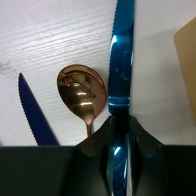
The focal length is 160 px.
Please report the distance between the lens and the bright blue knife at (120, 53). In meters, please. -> 0.136 m.
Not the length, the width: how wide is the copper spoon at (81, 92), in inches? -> Looks like 1.4 in.
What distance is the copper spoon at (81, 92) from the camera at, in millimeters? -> 121 mm or so.
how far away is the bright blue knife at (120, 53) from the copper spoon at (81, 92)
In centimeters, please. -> That's roughly 4.7 cm.
